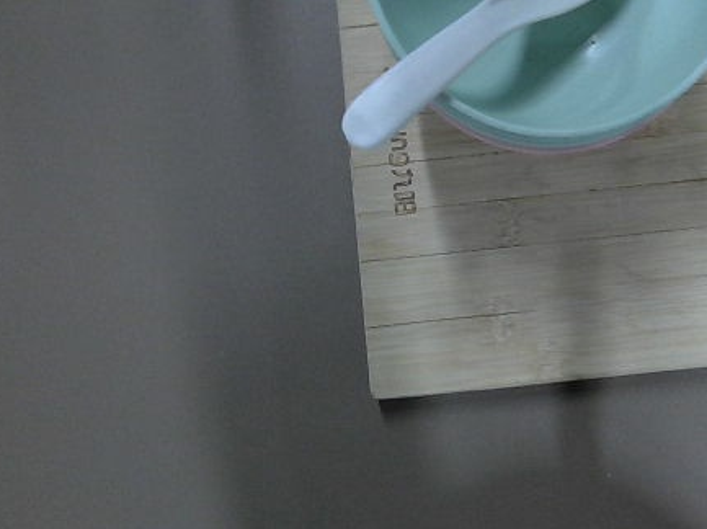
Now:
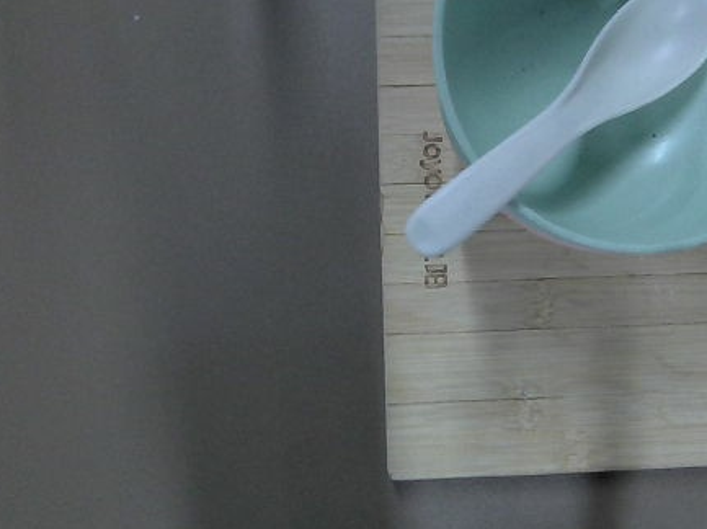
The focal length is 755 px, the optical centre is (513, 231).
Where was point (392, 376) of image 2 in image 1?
[369, 300]
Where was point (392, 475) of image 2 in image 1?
[375, 395]
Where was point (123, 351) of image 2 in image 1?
[120, 296]
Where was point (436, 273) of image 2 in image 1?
[405, 200]
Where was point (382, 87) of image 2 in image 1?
[343, 29]
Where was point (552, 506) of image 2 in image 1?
[532, 418]
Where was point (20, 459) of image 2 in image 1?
[32, 402]
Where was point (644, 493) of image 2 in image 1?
[618, 400]
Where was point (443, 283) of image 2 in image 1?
[412, 209]
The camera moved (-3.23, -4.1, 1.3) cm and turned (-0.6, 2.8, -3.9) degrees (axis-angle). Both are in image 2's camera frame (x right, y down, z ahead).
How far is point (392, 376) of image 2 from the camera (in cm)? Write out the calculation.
Match in image 1: (369, 300)
Lens distortion: small
Corrected for the turn = (369, 300) rotated by (0.6, -2.8, 3.9) degrees = (326, 281)
Shift in y = 281 − 376 = -95 px
Pixels from centre = 281 − 231 = 50 px
Depth = (focal length × move down − pixels from centre × move ahead) / shift = (755 × (-4.1) − 50 × 1.3) / (-95) = (-3095.5 − 65) / (-95) = -3160.5 / (-95) = 33.3 cm
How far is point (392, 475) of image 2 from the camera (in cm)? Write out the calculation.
Match in image 1: (375, 395)
Lens distortion: small
Corrected for the turn = (375, 395) rotated by (0.6, -2.8, 3.9) degrees = (326, 377)
Shift in y = 377 − 475 = -98 px
Pixels from centre = 377 − 231 = 146 px
Depth = (focal length × move down − pixels from centre × move ahead) / shift = (755 × (-4.1) − 146 × 1.3) / (-98) = (-3095.5 − 189.8) / (-98) = -3285.3 / (-98) = 33.5 cm
